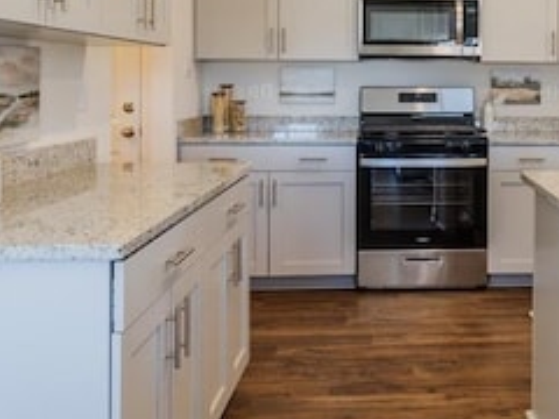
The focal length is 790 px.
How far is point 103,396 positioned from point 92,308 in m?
0.18

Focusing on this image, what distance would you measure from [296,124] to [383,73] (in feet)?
2.04

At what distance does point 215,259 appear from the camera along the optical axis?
2.61 meters

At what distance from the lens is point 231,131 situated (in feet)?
15.8

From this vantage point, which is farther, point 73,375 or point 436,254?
point 436,254

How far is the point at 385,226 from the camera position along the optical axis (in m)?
4.42

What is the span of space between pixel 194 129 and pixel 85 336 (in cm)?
310

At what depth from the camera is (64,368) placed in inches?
68.2

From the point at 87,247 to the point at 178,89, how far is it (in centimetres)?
281

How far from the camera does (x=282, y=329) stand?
3.92 m

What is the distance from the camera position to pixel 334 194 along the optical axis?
4.47 meters

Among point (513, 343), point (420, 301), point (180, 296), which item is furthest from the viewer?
point (420, 301)

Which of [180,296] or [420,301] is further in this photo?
[420,301]

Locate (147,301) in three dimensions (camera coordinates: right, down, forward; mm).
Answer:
(-278, 199, 1892)

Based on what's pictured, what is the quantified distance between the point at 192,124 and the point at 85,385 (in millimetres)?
3080

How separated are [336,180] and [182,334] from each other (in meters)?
2.36

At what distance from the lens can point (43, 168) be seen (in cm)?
286

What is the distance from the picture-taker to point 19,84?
2.73 metres

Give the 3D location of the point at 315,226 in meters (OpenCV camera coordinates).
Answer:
(0.22, 0.09, 4.51)

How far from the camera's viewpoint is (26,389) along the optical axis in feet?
5.72

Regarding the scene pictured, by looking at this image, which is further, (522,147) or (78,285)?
(522,147)

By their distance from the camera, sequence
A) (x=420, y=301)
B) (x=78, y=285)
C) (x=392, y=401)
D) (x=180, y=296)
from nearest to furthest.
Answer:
(x=78, y=285), (x=180, y=296), (x=392, y=401), (x=420, y=301)

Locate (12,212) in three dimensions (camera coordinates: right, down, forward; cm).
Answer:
(-64, 0, 214)
